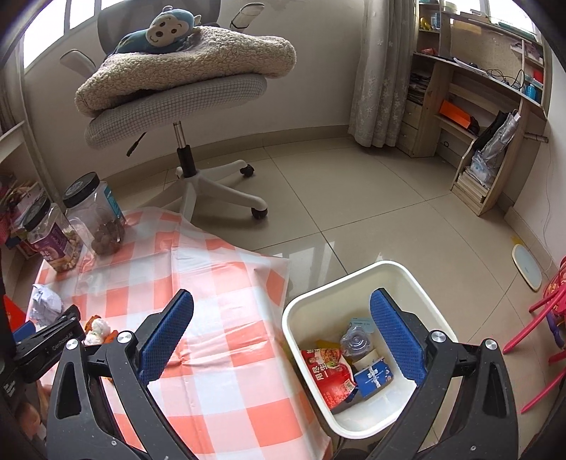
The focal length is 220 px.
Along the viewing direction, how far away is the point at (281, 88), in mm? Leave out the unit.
1035
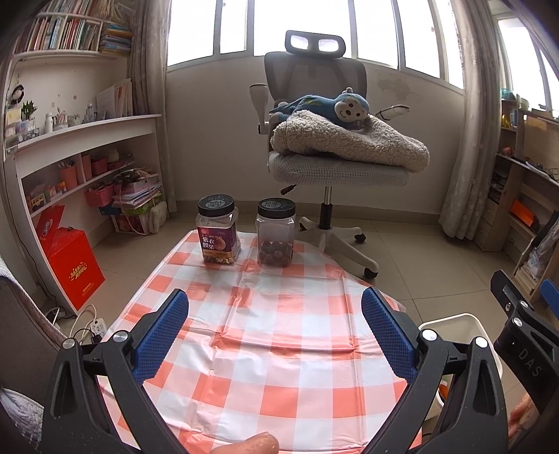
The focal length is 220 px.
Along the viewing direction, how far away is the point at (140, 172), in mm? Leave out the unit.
1098
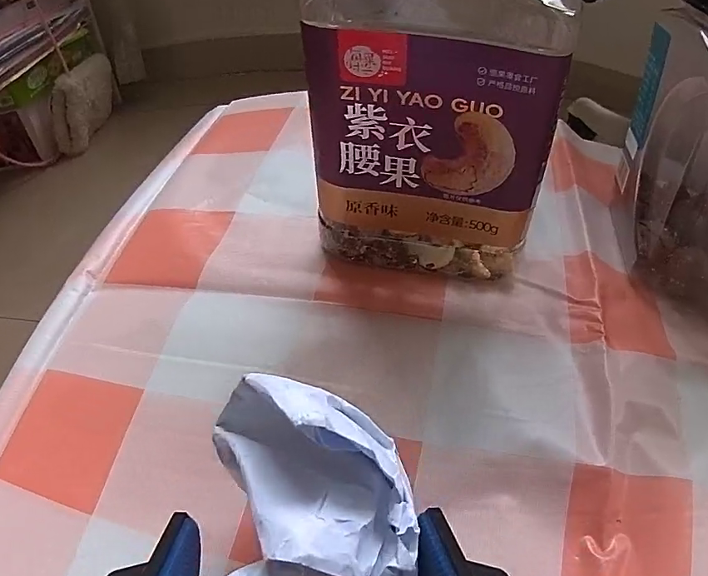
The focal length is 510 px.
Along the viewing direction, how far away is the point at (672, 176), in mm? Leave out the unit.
193
